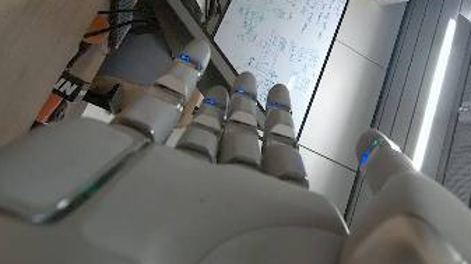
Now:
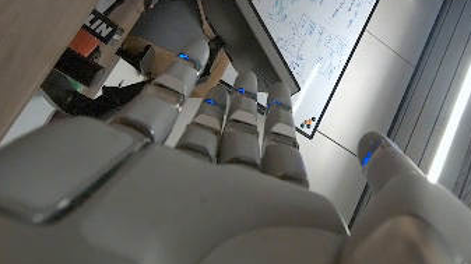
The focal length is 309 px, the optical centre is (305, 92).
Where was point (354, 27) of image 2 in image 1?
[324, 38]
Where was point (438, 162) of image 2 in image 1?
[417, 160]
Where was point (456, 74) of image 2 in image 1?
[425, 74]
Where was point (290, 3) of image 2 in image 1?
[258, 22]
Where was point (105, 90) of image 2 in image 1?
hidden
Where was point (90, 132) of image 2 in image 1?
on the gripper
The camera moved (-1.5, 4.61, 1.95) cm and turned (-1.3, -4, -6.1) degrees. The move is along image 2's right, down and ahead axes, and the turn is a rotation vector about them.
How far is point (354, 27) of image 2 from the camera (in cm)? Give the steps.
In image 1: (324, 38)
Lens distortion: small
Without the rotation = (324, 38) rotated by (1.3, 4, 6.1) degrees = (352, 34)
Parallax in y = 34 - 27 = 7 px, too small to triangulate
Estimated depth: about 228.2 cm
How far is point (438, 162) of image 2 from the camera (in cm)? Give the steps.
In image 1: (417, 160)
Lens distortion: small, but non-square pixels can throw off triangulation
Estimated depth: about 183.5 cm
